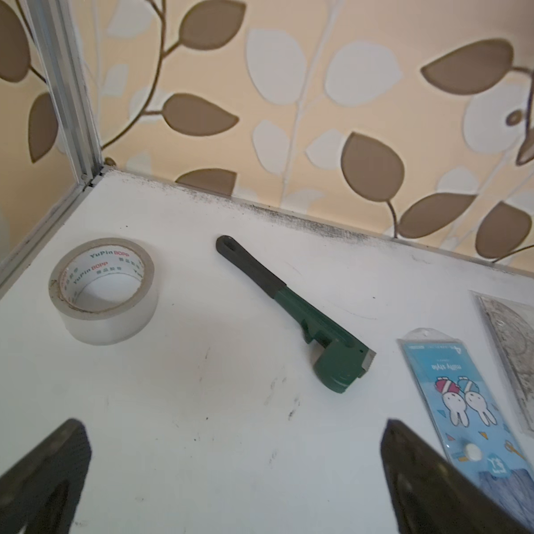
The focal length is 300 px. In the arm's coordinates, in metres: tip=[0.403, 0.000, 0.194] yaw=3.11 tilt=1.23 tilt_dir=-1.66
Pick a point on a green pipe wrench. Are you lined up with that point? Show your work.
Green pipe wrench: pixel (301, 316)
Going straight down, the gripper lands at: (195, 509)
Error right in the image ≈ 0.102 m
Error up in the image ≈ 0.160 m
Image right, in the arm's axes = (cos(yaw), sin(yaw)) = (cos(3.11), sin(3.11)) = (-1.000, 0.032)
Image up, in the arm's axes = (-sin(yaw), cos(yaw)) = (-0.032, -1.000)
Move = error right × image right + error up × image up = 0.102 × (-1.000, 0.032) + 0.160 × (-0.032, -1.000) = (-0.107, -0.157) m
Goal = tip + move = (0.403, 0.000) + (-0.107, -0.157) = (0.296, -0.157) m
Distance to move = √((-0.107)² + (-0.157)²) = 0.190 m
Lined up (within 0.02 m)? 0.190 ≥ 0.02, so no
